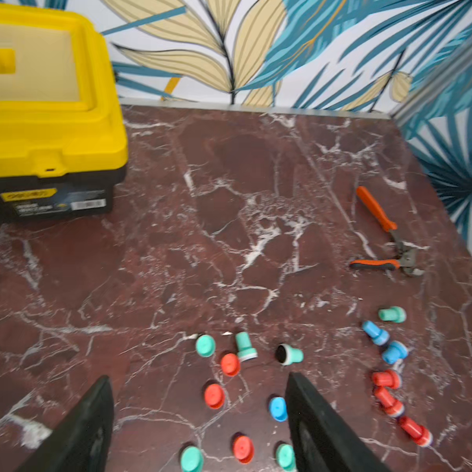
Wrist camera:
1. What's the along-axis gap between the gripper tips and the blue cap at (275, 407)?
around 16.2 cm
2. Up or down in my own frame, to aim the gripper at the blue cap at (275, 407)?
down
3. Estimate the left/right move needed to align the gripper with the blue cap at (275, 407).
right by 10.4 cm
